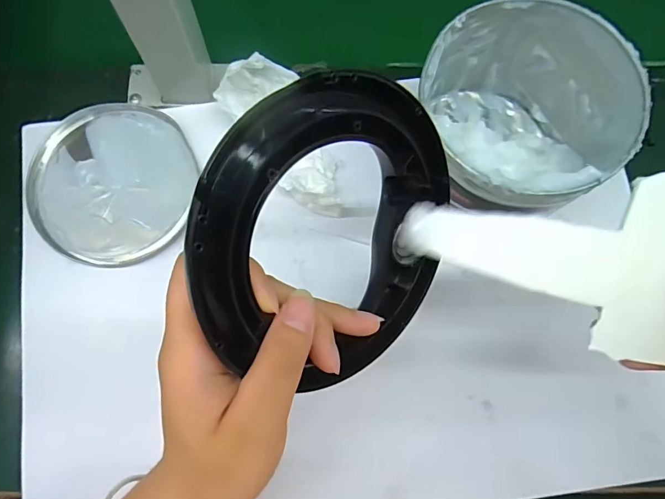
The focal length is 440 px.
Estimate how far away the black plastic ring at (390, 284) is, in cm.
18.7
